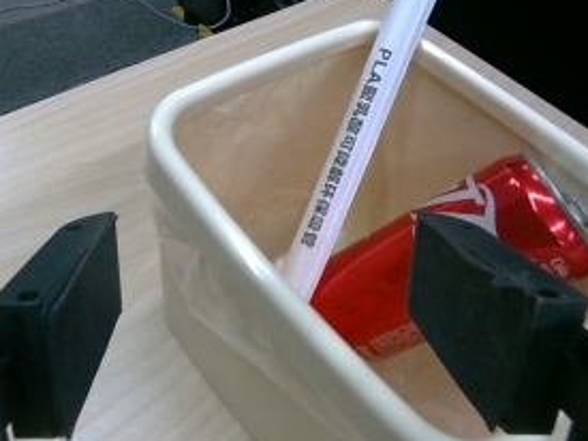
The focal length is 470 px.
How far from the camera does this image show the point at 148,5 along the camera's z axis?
1529mm

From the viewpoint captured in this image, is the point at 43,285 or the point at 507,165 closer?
the point at 43,285

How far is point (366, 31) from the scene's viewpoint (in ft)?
0.756

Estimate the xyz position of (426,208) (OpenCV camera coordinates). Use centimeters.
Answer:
(5.7, -0.5, 21.4)

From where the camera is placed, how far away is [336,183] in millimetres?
224

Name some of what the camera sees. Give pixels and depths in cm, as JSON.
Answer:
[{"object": "red can", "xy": [379, 277], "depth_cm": 21.9}, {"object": "white wrapped straw", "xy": [364, 129], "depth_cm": 22.2}, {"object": "bin", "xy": [249, 309], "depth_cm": 14.3}]

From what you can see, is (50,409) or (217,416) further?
(217,416)

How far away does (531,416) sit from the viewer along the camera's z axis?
0.078 metres

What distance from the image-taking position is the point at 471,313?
0.085 metres

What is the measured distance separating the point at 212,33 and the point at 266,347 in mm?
1514

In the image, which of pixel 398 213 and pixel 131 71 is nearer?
pixel 398 213

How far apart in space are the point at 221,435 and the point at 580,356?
0.215 metres

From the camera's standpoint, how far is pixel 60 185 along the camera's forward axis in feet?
1.010

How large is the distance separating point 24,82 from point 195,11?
606mm

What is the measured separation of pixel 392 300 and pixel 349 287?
0.065ft

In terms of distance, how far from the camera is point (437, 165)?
26.4 cm

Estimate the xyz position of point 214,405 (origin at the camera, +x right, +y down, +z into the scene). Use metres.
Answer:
(-0.044, 0.103, 0.255)

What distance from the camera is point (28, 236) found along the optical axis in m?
0.281
